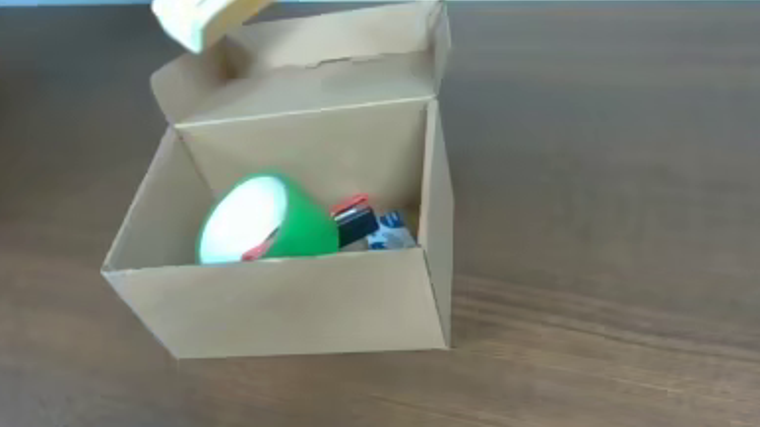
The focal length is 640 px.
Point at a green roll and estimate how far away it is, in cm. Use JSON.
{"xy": [264, 211], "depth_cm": 41.9}
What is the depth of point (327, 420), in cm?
39.2
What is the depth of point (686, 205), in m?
0.457
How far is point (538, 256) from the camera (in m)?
0.449
